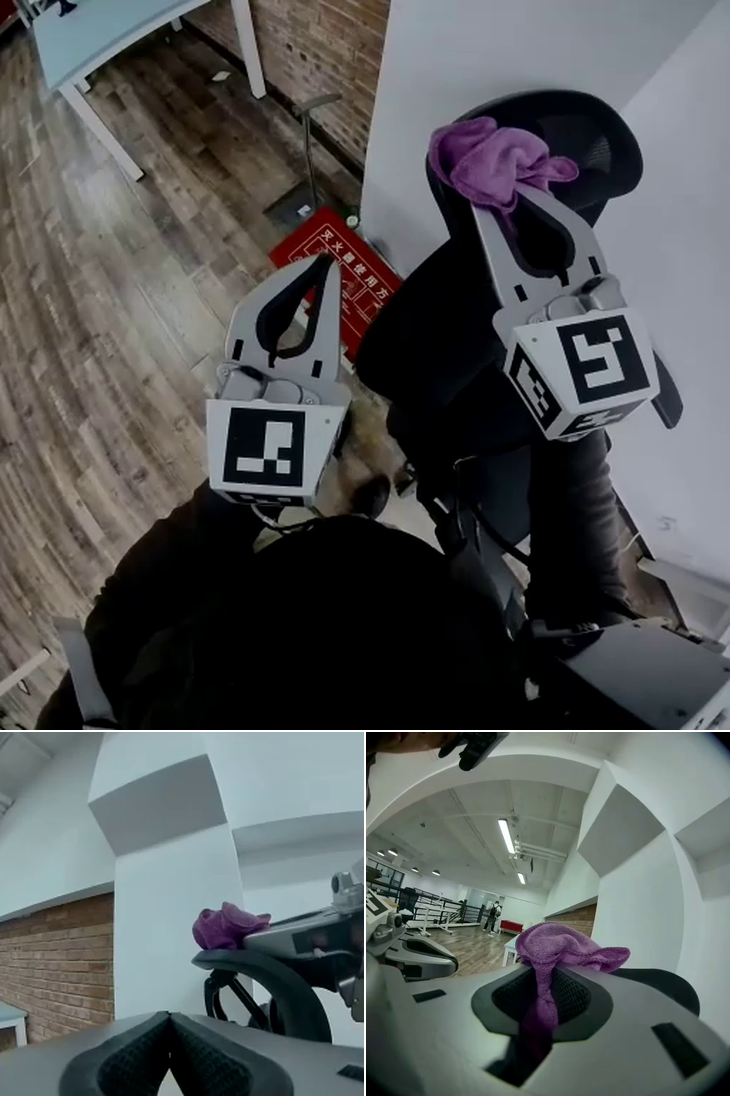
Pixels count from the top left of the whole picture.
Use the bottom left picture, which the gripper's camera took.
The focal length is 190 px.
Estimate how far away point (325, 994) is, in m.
0.459
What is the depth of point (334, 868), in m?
0.508
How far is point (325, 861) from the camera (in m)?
0.524
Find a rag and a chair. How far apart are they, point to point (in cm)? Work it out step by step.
Rag: at (228, 923), depth ≈ 18.2 cm
Chair: at (272, 983), depth ≈ 14.1 cm
Difference in the image plane ≈ 5.5 cm
Depth difference = 18.2 − 14.1 = 4.1 cm
Straight-line distance = √(difference in the image plane² + depth difference²) = √(5.5² + 4.1²) = 6.9 cm
